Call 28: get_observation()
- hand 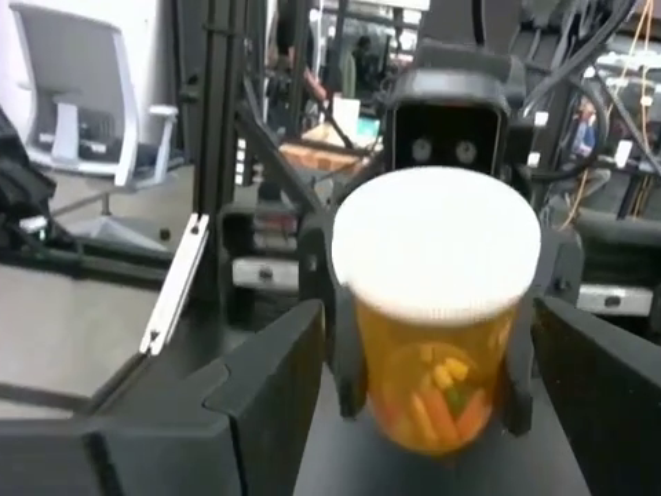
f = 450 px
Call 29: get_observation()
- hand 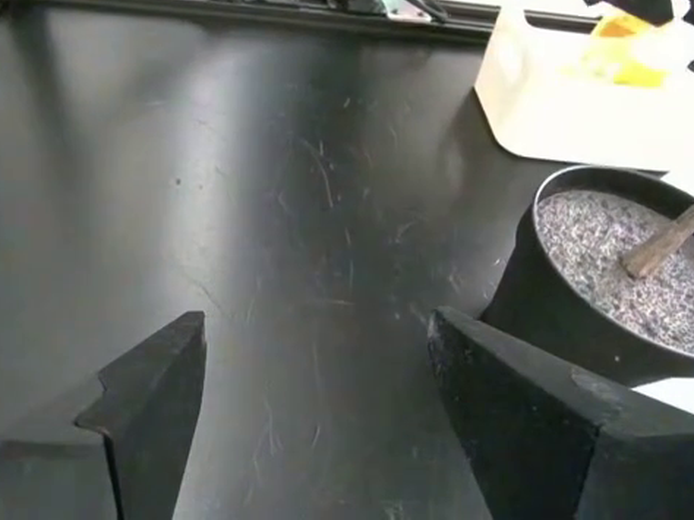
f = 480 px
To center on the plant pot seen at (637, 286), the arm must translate right.
